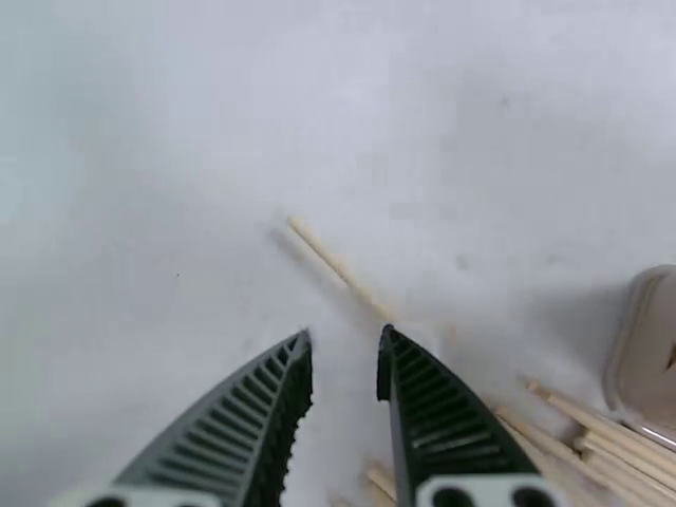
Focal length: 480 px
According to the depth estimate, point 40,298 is 7.7 inches from the camera.
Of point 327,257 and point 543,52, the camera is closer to point 327,257.
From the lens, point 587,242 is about 8.2 inches away.
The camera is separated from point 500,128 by 8.7 inches.
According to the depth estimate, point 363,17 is 9.3 inches from the camera.
